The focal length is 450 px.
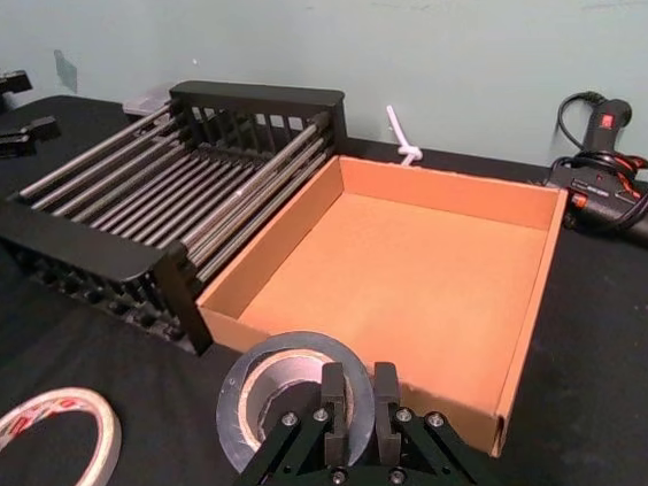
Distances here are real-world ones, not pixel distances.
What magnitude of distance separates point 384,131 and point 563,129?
0.627ft

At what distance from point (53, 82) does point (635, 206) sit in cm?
94.3

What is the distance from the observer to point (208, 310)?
297 millimetres

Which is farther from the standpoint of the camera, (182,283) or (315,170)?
(315,170)

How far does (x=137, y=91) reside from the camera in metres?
0.724

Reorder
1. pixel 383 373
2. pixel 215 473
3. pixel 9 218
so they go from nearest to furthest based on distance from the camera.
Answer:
pixel 383 373, pixel 215 473, pixel 9 218

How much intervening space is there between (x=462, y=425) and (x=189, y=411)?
0.543 feet

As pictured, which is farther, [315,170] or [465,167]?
[465,167]

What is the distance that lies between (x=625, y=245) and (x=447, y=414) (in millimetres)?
211

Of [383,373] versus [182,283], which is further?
[182,283]

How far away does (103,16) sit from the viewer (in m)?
0.659

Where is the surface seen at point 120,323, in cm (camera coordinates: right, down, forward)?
(-15.9, 6.3, 35.8)

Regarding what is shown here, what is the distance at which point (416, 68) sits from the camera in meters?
0.446

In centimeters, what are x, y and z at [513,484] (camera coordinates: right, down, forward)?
(9.4, 12.0, 22.1)

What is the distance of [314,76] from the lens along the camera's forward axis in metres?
0.519

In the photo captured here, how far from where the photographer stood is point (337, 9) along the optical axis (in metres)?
0.453

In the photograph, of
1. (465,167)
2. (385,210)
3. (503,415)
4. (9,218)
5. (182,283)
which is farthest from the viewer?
(465,167)

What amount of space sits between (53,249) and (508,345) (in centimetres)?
29.6

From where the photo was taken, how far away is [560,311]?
29.4cm

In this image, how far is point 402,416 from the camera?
0.152 m

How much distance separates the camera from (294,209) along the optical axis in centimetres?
37.7

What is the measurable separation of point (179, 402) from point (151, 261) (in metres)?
0.096

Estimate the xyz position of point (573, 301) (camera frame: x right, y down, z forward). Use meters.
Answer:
(0.170, 0.040, 0.299)
